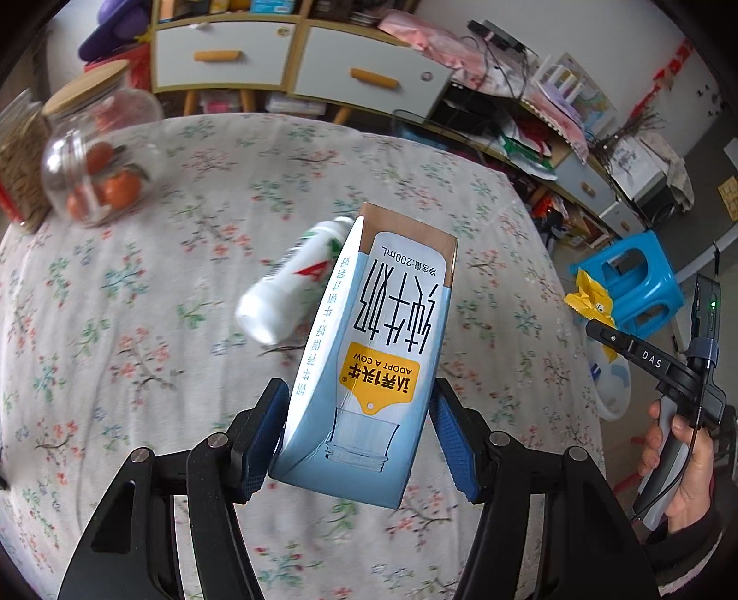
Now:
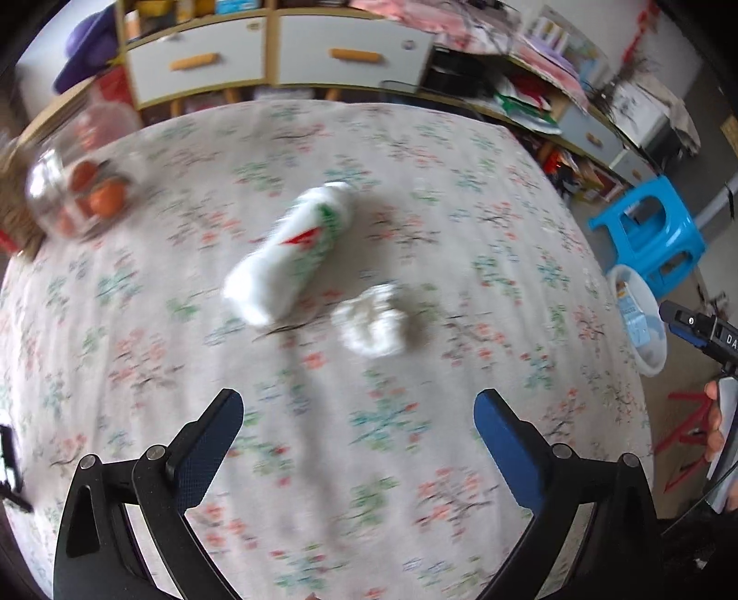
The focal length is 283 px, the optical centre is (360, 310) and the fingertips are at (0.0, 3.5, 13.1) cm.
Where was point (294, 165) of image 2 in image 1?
[307, 190]
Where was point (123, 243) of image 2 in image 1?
[132, 238]
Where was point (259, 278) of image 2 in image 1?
[273, 303]
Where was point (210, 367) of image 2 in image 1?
[213, 375]
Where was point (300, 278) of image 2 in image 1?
[307, 306]
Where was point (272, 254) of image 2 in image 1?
[286, 282]
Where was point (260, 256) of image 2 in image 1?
[275, 283]
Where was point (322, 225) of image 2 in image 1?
[331, 259]
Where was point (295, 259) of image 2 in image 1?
[305, 289]
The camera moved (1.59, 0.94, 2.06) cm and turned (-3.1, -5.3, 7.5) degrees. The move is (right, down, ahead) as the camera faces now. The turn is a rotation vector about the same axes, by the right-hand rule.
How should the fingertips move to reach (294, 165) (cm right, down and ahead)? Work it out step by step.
Match in image 1: (307, 190)
Lens distortion: too large to triangulate
Depth ≈ 22.3 cm
Right of the camera ≈ -5.9 cm
Down from the camera ≈ -12.9 cm
From the fingertips = (right, down, depth) - fingertips = (-5.9, -12.9, 22.3) - (0.0, 3.5, 13.1) = (-5.9, -16.4, 9.2) cm
Between the fingers? no
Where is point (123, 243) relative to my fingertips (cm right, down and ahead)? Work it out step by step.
Match in image 1: (132, 238)
Lens distortion: too large to triangulate
Depth ≈ 16.5 cm
Right of the camera ≈ -19.4 cm
Down from the camera ≈ -5.5 cm
From the fingertips = (right, down, depth) - fingertips = (-19.4, -5.5, 16.5) - (0.0, 3.5, 13.1) = (-19.4, -9.0, 3.4) cm
Between the fingers? no
